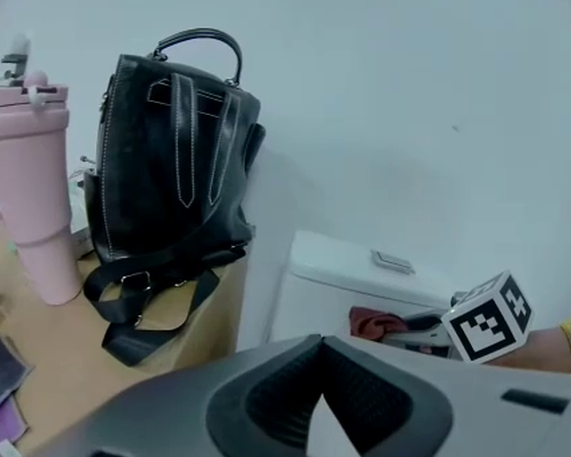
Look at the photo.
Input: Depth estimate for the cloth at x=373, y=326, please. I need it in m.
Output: 0.254 meters
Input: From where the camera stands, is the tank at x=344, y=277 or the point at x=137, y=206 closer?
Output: the point at x=137, y=206
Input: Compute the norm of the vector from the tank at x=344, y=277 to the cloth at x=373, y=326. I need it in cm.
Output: 8.7 centimeters
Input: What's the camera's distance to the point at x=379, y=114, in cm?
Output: 38.2 centimeters
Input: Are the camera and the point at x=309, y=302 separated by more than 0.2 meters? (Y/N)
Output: Y
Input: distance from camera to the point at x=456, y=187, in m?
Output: 0.397 meters
